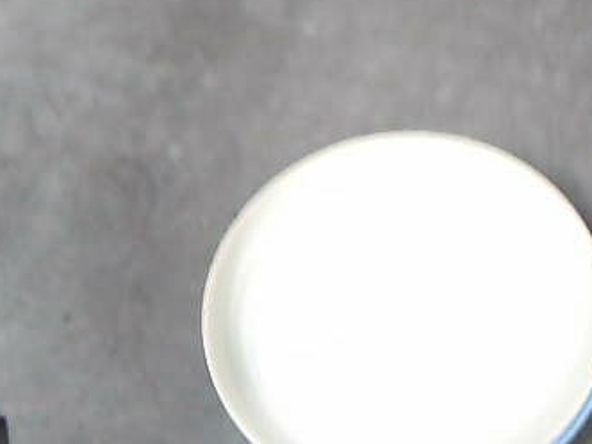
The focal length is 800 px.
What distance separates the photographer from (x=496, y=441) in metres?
0.38

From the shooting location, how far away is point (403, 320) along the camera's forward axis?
1.397 feet

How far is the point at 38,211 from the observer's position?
0.55 metres

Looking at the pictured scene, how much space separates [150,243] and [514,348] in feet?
0.76

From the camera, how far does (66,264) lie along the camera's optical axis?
0.51m

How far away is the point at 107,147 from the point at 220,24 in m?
0.13

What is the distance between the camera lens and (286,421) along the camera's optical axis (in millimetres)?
404

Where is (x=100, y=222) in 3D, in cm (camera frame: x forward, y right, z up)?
(52.5, -12.7, 0.0)

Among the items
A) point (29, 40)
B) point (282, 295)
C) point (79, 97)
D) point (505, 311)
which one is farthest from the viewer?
point (29, 40)

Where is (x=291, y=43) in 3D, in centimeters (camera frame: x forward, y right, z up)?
(57.3, -0.3, 12.6)

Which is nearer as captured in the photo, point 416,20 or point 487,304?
point 487,304

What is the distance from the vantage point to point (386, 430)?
0.40 m

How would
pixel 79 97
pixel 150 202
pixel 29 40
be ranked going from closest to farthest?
1. pixel 150 202
2. pixel 79 97
3. pixel 29 40

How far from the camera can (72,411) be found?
453mm

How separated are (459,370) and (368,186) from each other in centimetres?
12.0

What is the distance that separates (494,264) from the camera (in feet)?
1.40

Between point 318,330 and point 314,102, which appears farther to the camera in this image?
point 314,102

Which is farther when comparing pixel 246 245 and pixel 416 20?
pixel 416 20

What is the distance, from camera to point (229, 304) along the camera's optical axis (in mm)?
450

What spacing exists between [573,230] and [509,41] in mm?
166

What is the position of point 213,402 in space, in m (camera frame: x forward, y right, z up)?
(0.434, -0.045, -0.098)

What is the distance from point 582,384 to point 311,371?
13.4 cm

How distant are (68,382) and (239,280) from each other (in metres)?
0.12
